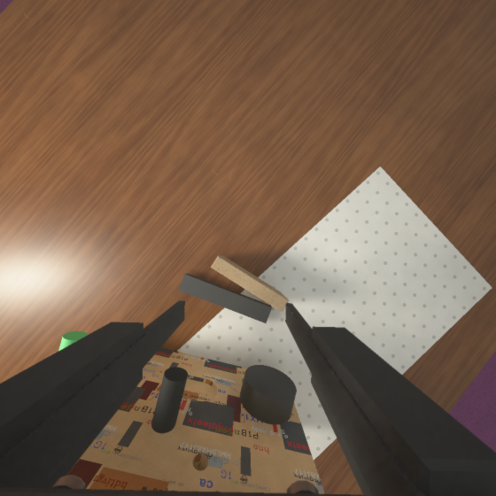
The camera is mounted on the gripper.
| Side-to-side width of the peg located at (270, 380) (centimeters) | 5 |
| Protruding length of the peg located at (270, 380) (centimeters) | 2 |
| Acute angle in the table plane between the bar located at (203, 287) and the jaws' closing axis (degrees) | 20 |
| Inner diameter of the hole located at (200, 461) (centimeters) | 1 |
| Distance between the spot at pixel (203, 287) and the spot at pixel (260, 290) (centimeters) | 7 |
